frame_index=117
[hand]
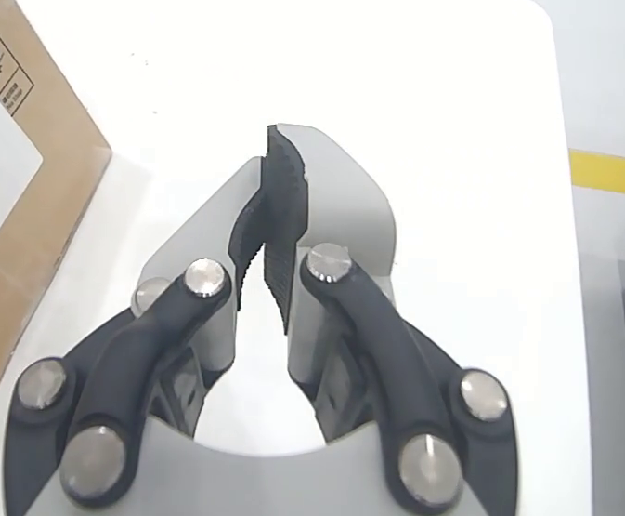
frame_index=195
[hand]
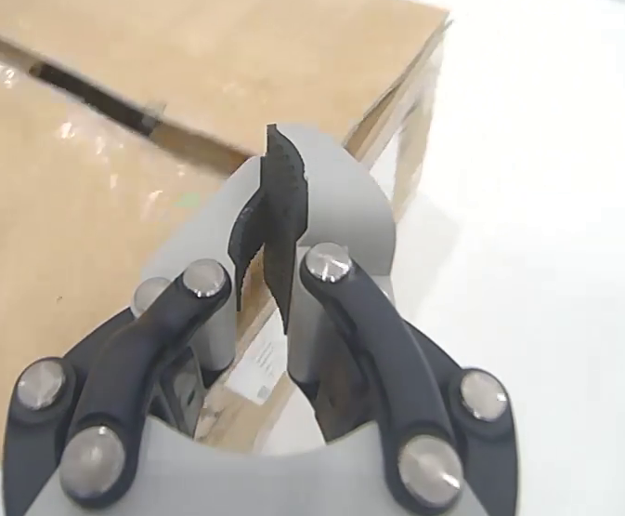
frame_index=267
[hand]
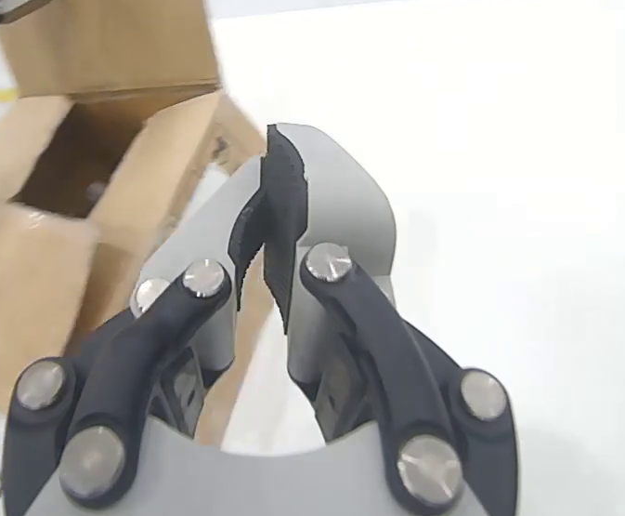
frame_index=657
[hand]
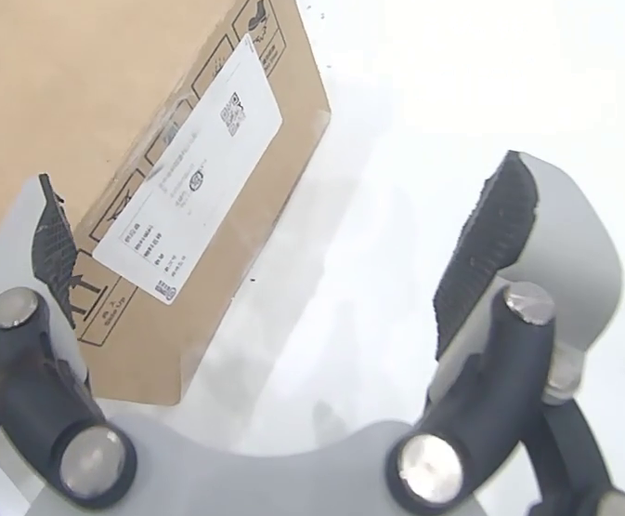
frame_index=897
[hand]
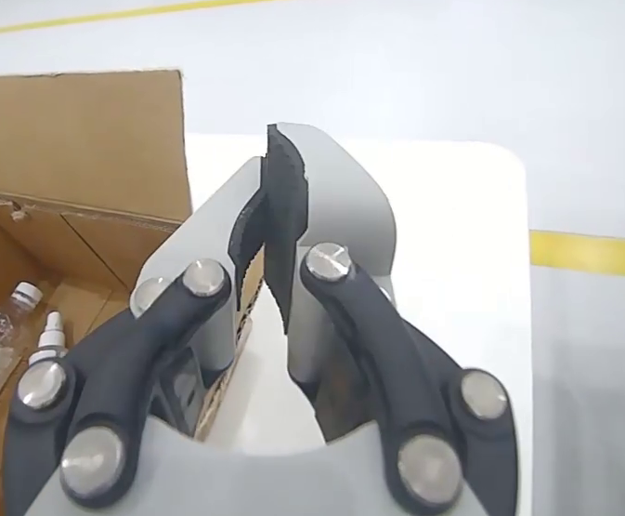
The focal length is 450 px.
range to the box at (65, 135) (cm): 36
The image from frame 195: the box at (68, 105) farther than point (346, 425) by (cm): 10
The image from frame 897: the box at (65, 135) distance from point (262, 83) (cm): 149
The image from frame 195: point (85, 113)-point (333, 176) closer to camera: point (333, 176)
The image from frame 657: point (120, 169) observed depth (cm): 17
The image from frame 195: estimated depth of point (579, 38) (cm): 36
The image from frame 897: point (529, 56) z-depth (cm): 150
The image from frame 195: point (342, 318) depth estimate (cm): 8
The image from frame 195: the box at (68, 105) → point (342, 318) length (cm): 17
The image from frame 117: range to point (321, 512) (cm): 6
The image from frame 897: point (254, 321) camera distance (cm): 48
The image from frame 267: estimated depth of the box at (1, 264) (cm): 30
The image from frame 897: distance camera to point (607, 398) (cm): 93
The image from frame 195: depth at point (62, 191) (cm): 17
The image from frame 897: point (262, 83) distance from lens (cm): 173
